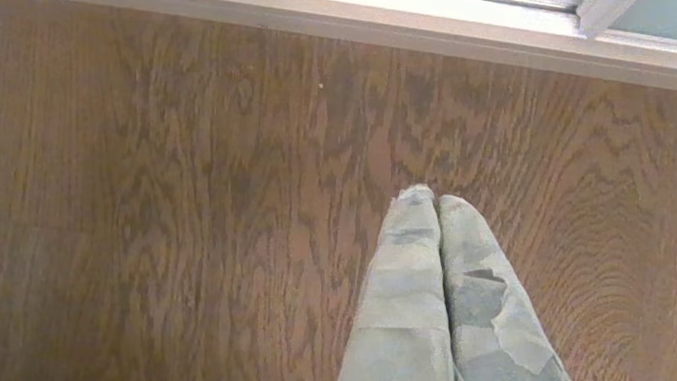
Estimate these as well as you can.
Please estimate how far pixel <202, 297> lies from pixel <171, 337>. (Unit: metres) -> 0.05
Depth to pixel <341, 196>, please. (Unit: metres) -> 0.61
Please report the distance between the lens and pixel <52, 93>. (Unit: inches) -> 25
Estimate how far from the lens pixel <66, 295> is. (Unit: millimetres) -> 620
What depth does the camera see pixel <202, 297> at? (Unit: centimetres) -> 61
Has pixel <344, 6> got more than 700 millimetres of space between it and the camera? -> no
